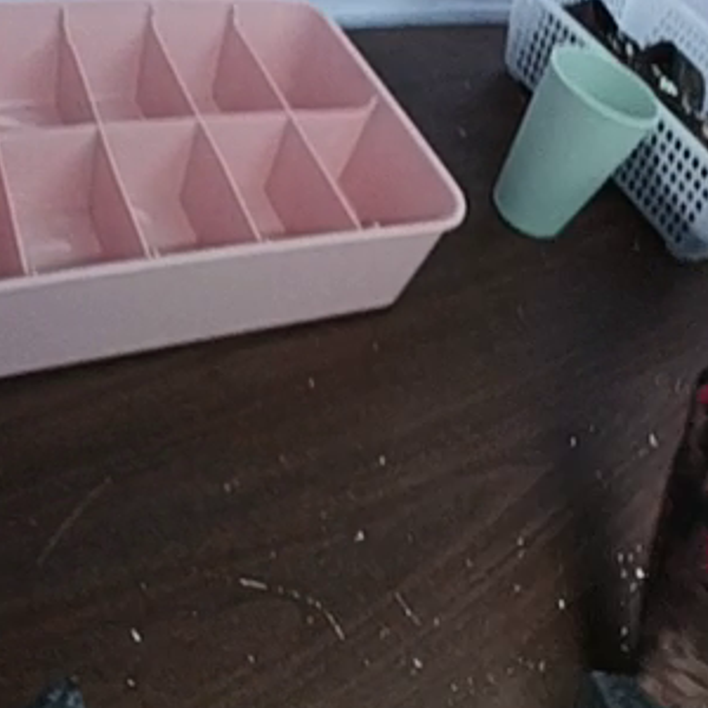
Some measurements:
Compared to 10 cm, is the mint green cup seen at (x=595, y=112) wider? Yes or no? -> no
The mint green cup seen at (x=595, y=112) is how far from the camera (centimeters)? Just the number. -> 48.0
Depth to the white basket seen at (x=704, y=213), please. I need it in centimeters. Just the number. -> 57.1
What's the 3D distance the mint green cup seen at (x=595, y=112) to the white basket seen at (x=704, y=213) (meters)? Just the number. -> 0.160
